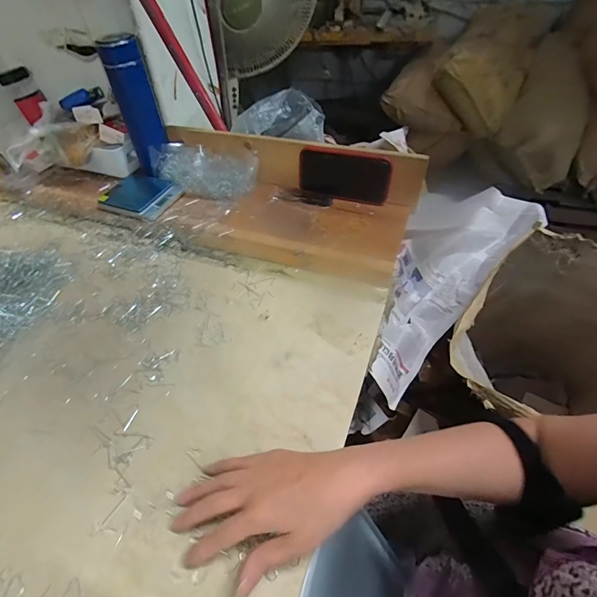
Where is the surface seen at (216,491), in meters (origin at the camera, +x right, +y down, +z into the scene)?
(-0.072, 0.170, 0.304)

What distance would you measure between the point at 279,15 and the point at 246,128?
1.275 ft

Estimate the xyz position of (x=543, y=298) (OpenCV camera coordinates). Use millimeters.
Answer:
(499, 2, 759)

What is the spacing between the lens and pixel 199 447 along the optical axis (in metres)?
0.35

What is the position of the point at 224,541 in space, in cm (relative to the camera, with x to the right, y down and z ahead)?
(-5.9, 19.2, 27.2)

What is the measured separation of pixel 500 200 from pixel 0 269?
879mm

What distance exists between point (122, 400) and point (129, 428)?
0.04 meters

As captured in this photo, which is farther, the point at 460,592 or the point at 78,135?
the point at 78,135

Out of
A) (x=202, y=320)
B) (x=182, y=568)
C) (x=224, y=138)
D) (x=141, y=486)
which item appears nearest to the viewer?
(x=182, y=568)

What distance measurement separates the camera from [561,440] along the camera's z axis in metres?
0.31

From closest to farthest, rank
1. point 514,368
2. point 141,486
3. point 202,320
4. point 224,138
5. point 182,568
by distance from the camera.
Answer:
point 182,568 < point 141,486 < point 202,320 < point 224,138 < point 514,368

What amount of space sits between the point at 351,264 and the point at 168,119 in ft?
1.50

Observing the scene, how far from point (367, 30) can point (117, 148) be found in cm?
131.7

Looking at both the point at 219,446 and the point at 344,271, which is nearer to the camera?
the point at 219,446

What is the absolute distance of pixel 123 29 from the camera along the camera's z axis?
1.877 ft

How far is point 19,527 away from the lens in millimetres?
306

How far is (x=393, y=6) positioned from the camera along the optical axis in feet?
5.00

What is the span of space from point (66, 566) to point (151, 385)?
17.3cm

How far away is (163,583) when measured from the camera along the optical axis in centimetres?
27.8

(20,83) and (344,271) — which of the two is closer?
(344,271)

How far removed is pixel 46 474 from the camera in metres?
0.34

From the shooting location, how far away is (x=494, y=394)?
51.8cm

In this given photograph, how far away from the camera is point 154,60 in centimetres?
61.4
